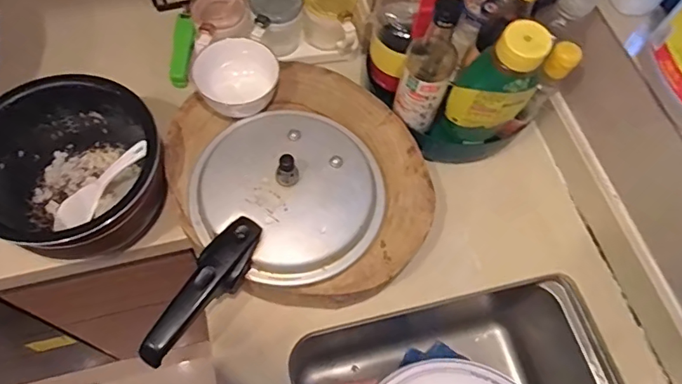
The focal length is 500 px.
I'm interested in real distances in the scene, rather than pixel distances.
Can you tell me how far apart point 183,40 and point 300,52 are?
0.628 ft

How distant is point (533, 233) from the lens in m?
0.747

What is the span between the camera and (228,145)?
630 mm

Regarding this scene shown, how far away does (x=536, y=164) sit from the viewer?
2.573 feet

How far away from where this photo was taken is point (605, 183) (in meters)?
0.709

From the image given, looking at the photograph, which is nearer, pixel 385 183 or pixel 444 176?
pixel 385 183

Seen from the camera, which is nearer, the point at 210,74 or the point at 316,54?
the point at 210,74

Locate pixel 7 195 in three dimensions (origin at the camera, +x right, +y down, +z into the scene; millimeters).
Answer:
(-448, 5, 648)

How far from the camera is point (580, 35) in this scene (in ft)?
2.256

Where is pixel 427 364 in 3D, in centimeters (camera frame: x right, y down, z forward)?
(8.8, 17.7, 50.8)

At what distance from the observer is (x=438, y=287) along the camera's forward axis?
27.40 inches

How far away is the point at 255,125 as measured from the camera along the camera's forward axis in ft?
2.105

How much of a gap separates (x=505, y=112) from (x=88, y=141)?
1.890 feet

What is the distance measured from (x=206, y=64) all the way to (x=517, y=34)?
1.270 feet

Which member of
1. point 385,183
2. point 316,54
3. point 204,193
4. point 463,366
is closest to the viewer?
point 463,366

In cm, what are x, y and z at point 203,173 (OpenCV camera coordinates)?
(-17.2, -2.3, 61.3)

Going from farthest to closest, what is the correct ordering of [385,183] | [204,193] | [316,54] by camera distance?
[316,54] > [385,183] > [204,193]

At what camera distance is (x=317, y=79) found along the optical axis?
0.735 m

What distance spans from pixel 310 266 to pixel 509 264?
0.317 meters

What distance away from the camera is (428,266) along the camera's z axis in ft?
2.318

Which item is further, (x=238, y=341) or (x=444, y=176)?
(x=444, y=176)

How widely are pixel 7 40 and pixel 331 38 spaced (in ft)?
1.975

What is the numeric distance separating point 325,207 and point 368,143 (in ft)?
0.477
